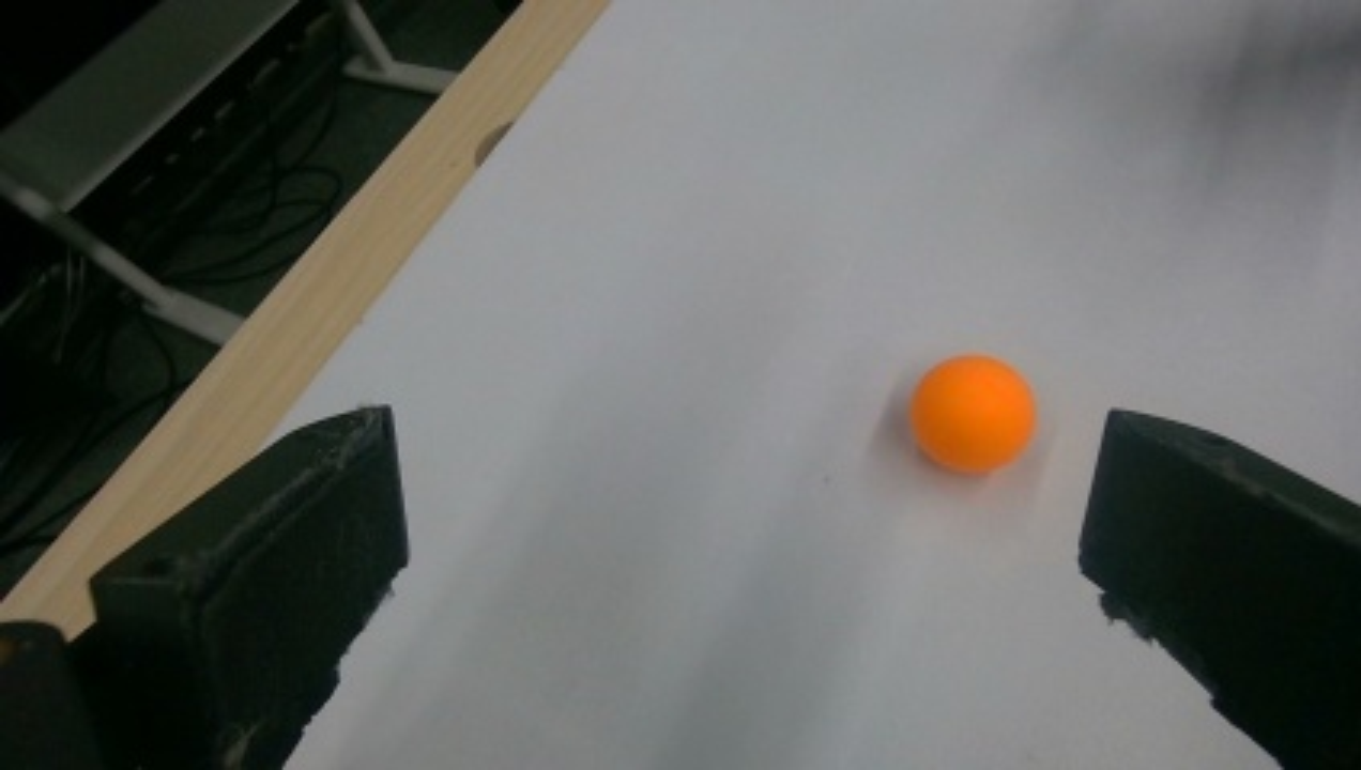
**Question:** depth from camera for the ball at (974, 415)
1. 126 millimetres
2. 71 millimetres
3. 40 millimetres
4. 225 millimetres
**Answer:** 4.

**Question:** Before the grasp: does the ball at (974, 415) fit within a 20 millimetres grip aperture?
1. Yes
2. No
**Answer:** 2.

